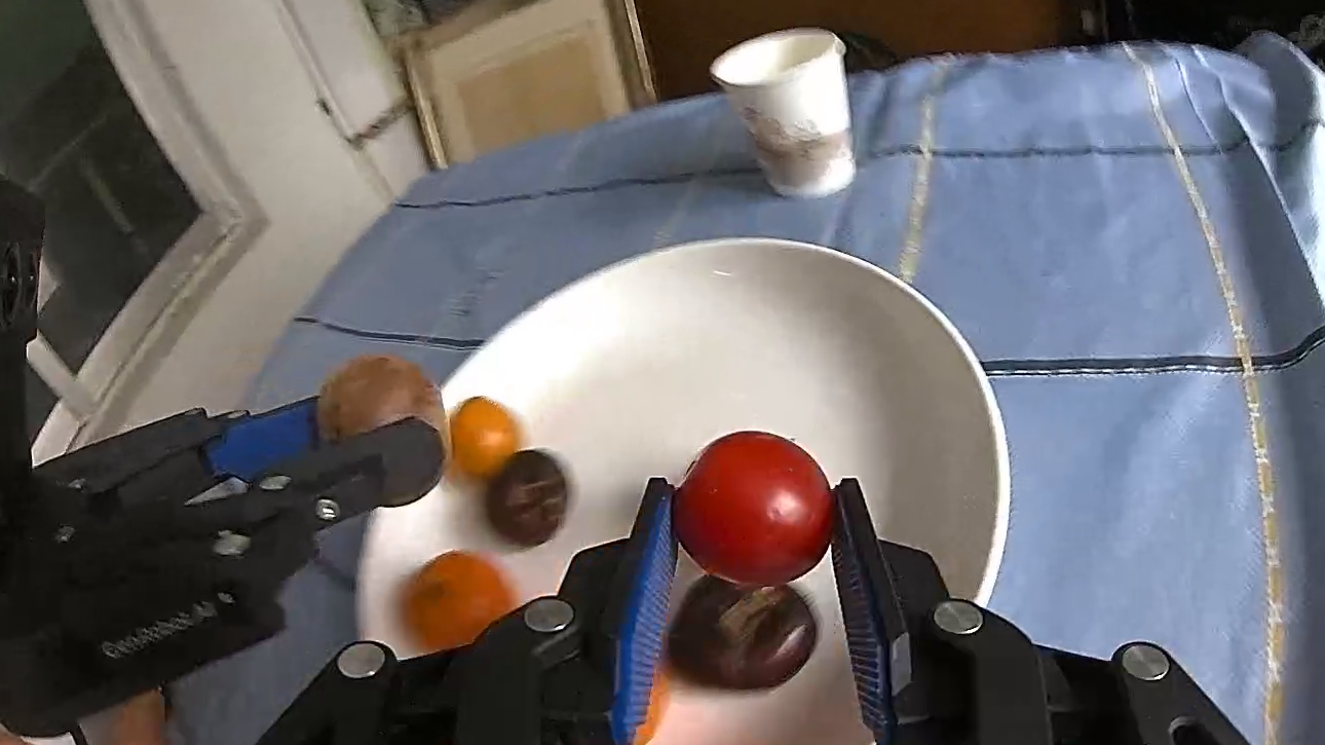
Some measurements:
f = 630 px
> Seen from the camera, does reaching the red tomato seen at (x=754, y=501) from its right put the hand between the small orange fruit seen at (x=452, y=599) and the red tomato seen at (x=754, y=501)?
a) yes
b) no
b
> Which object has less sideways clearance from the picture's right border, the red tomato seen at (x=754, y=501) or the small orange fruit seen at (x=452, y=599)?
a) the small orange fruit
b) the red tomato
b
